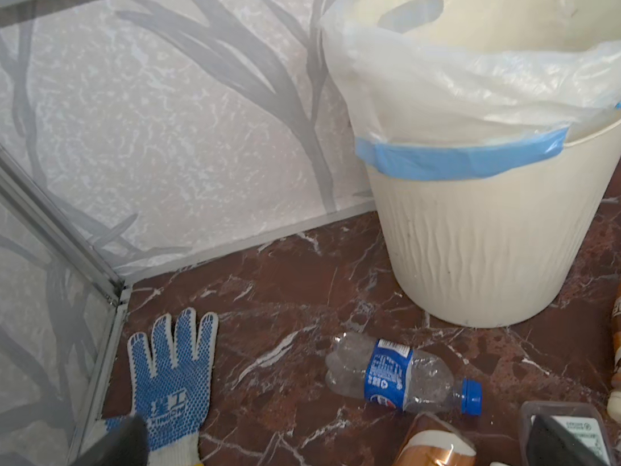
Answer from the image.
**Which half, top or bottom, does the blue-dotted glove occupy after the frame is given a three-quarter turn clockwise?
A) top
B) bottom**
B)

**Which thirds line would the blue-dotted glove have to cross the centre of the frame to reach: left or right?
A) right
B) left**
A)

